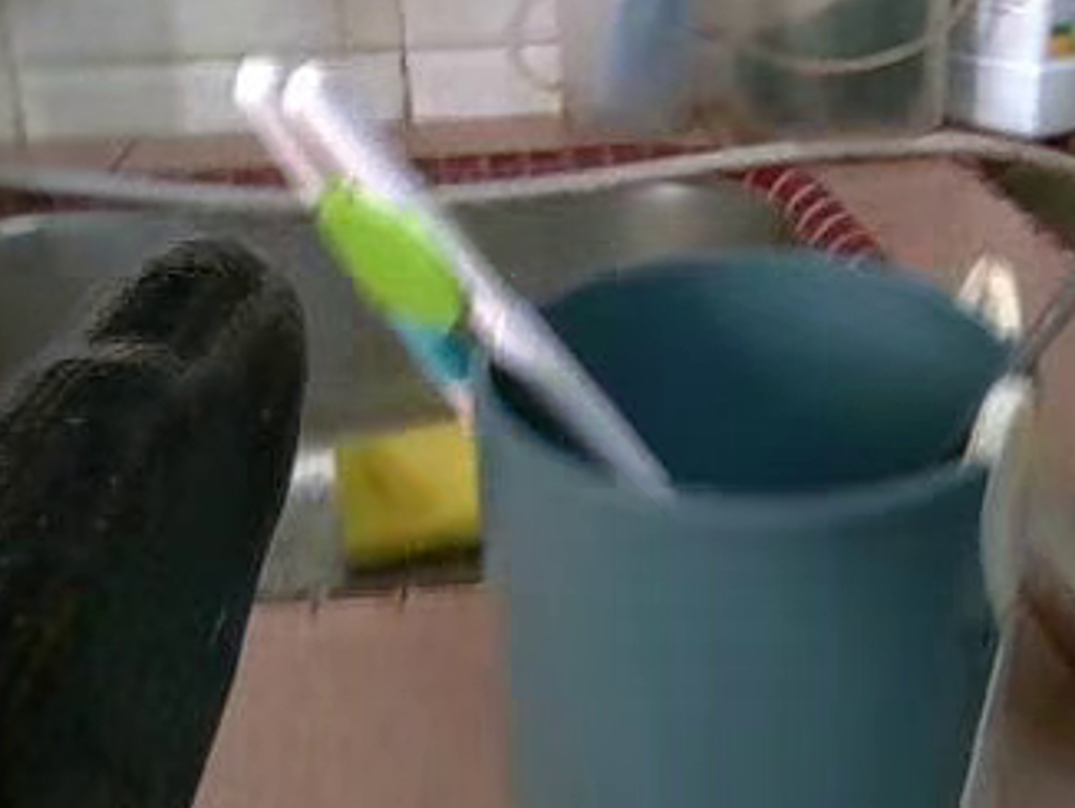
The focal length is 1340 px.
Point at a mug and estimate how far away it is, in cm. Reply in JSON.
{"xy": [766, 624], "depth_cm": 16.8}
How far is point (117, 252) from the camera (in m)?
0.582
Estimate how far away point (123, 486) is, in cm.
6.9
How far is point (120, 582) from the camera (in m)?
0.068
